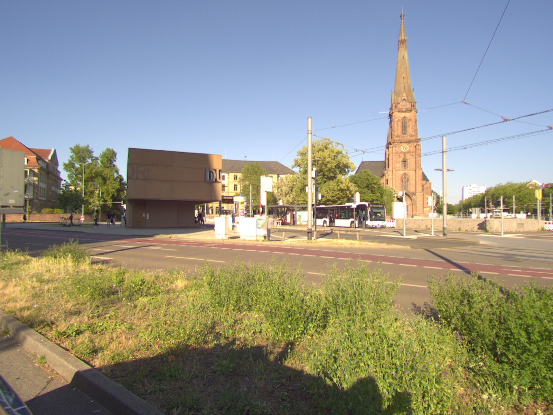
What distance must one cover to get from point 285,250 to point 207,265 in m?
4.50

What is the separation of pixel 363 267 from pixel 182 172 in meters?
27.2

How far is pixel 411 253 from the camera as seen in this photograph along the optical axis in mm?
14314

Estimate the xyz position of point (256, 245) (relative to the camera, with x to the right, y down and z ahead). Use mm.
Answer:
(-1005, 1822, 16912)

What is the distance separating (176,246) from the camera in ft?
55.7

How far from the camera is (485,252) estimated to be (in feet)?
50.6

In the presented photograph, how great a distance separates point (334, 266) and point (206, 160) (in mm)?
27030

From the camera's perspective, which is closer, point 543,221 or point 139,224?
point 139,224

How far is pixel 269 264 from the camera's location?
425 inches

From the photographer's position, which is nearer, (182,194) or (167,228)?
(182,194)

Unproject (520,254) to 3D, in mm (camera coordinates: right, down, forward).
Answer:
(10329, 1907, 14965)

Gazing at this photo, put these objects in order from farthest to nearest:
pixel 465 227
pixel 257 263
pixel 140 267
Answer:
pixel 465 227, pixel 257 263, pixel 140 267

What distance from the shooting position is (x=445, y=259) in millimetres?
12481

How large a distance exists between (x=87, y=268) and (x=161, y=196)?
25475mm

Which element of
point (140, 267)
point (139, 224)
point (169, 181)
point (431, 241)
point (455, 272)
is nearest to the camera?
point (455, 272)

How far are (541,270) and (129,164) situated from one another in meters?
31.2

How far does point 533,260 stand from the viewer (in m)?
12.6

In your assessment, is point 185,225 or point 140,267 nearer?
point 140,267

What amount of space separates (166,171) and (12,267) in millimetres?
25375

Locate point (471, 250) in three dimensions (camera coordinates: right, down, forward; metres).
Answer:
(9.05, 1.96, 16.32)

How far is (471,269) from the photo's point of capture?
999 centimetres

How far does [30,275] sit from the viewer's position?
7664 mm

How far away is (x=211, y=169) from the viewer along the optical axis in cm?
3529
